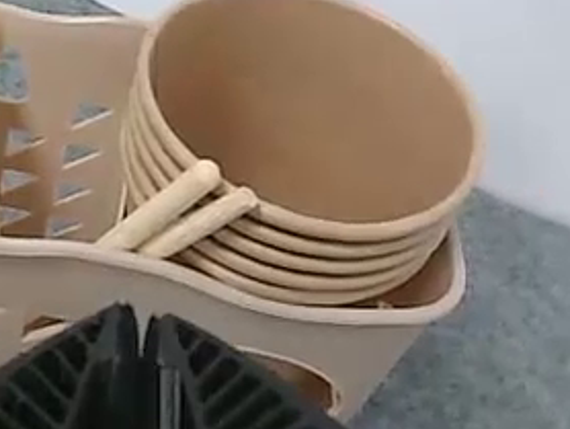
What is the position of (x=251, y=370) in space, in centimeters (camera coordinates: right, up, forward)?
(-0.4, -1.9, 11.4)

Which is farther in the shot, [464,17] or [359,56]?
[464,17]

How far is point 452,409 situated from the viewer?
363mm

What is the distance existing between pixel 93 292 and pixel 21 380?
93 mm

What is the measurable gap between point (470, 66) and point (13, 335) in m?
0.308

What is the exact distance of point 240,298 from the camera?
201 mm

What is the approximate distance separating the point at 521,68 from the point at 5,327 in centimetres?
31.5

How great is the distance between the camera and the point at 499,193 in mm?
483

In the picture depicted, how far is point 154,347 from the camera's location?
0.125 metres

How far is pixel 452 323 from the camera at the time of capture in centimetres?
39.1

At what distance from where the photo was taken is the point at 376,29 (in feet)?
0.847

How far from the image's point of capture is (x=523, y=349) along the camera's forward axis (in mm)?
395

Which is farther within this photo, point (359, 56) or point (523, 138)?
point (523, 138)

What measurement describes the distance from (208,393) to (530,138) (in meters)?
0.382

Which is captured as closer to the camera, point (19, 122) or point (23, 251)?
point (23, 251)

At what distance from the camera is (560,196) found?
18.62 inches

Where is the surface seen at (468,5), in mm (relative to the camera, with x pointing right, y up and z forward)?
(87, 99, 442)
